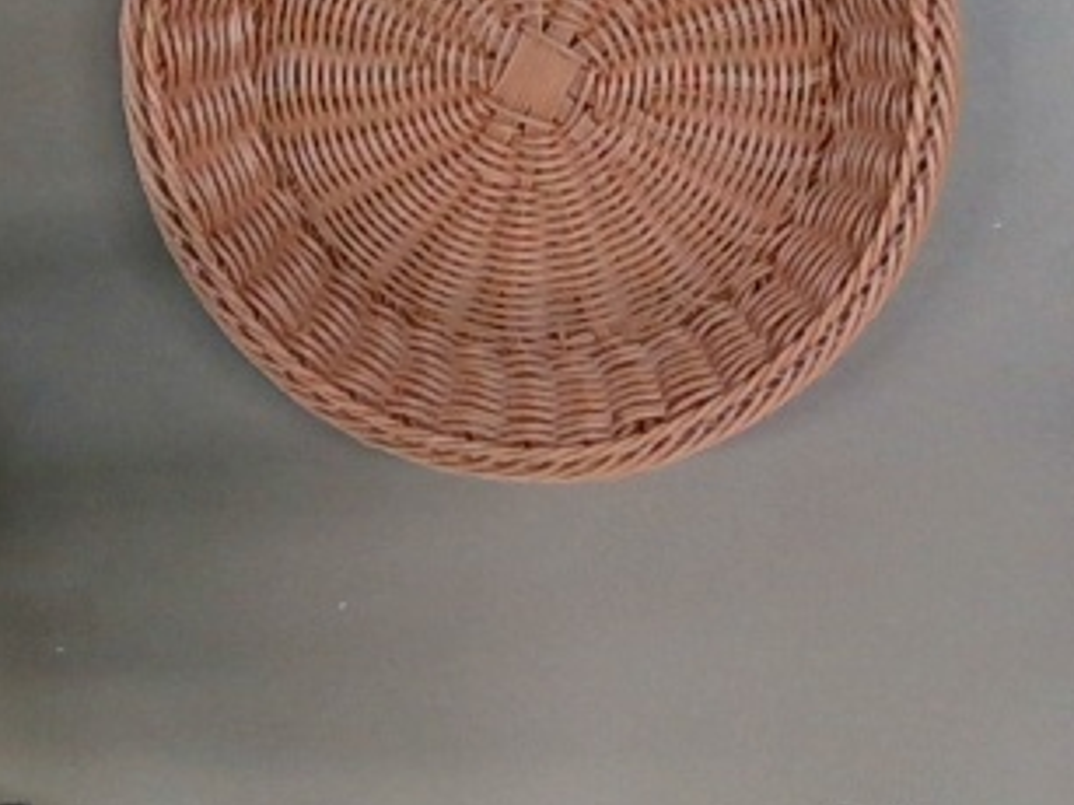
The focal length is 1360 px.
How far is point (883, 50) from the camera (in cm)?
47.6
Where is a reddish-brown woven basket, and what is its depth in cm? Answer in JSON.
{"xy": [543, 19], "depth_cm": 50.3}
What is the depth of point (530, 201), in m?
0.528
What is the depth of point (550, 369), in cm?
54.1
